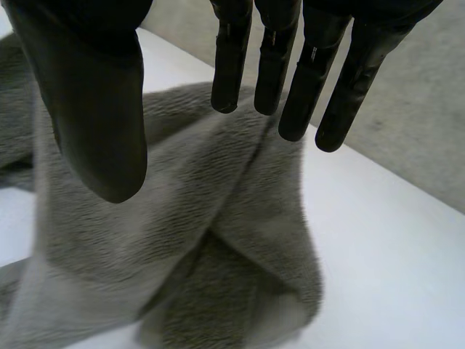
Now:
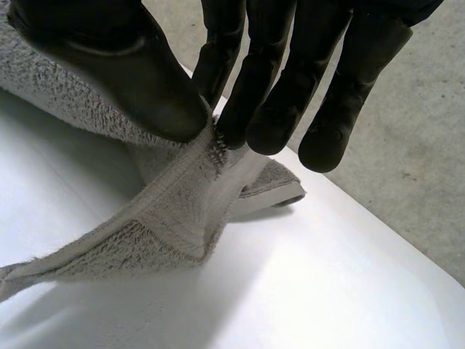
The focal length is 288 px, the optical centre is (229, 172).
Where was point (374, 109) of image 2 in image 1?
[438, 96]
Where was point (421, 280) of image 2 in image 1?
out of view
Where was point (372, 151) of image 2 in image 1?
[440, 140]
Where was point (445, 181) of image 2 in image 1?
out of view
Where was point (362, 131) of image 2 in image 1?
[426, 120]
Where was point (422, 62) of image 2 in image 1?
out of view
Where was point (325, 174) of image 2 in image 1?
[390, 169]
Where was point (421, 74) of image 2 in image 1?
out of view
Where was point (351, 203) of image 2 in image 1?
[422, 197]
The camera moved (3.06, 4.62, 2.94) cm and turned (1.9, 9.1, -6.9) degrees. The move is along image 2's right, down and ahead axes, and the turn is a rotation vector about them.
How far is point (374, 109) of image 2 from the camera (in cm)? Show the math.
Same point in image 1: (438, 96)
Lens distortion: small
With the camera's turn undone = (438, 96) rotated by (-1.9, -9.1, 6.9) degrees = (380, 133)
Parallax in y = 133 - 109 = 24 px
Pixels from centre = 133 - 172 = -39 px
Depth = (focal length * move down - pixels from centre * move ahead) / parallax = (288 * 4.62 - (-39) * 2.94) / 24 = (1330.56 - (-114.66)) / 24 = 1445.22 / 24 = 60.2 cm
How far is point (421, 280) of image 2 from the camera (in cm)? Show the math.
Same point in image 1: out of view, so can't triangulate
Depth: about 45.8 cm
